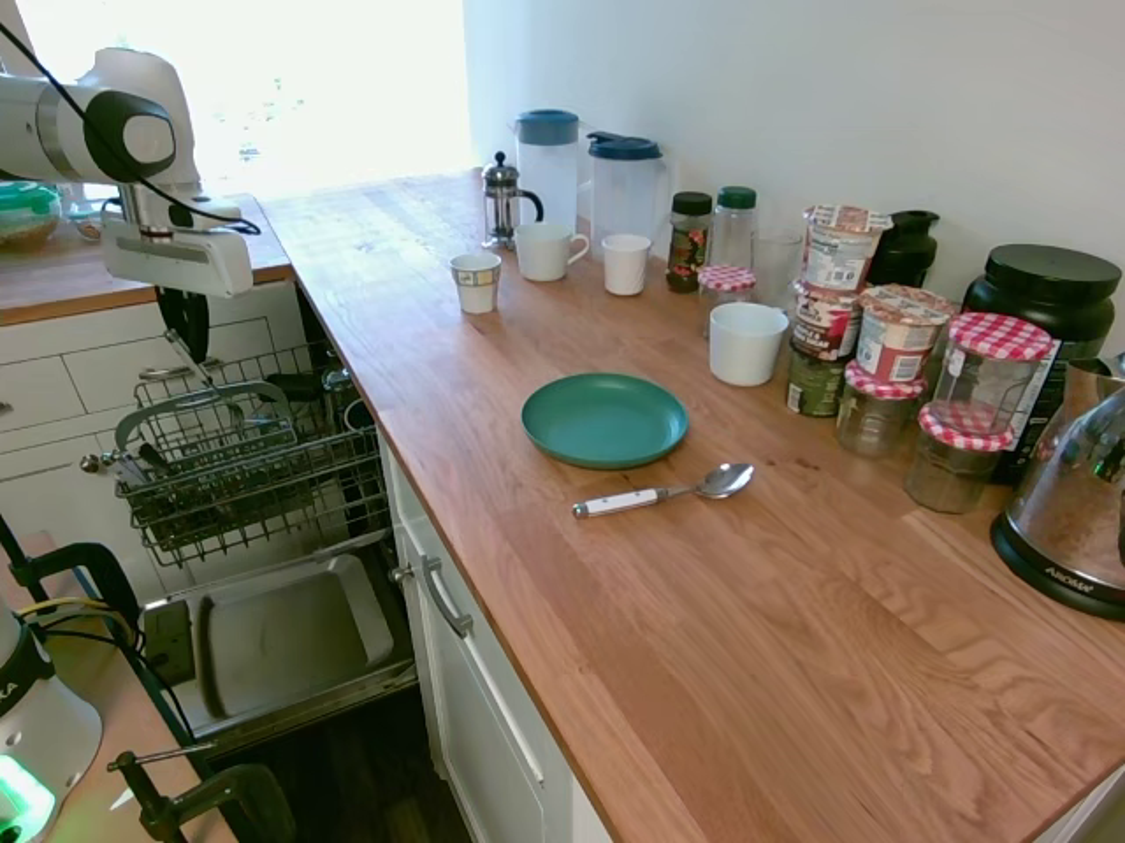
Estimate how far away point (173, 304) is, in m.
0.850
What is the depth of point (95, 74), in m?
0.679
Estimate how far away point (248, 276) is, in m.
0.818
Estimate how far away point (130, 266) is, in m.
0.837
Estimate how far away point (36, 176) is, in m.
0.690
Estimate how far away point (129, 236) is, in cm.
82.3
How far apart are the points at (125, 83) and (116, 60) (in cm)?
3.5
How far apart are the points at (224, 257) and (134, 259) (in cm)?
14.2
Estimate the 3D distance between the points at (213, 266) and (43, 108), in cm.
20.6
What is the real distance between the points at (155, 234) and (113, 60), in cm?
17.9
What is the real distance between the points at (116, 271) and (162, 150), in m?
0.215
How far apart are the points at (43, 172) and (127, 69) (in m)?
0.135
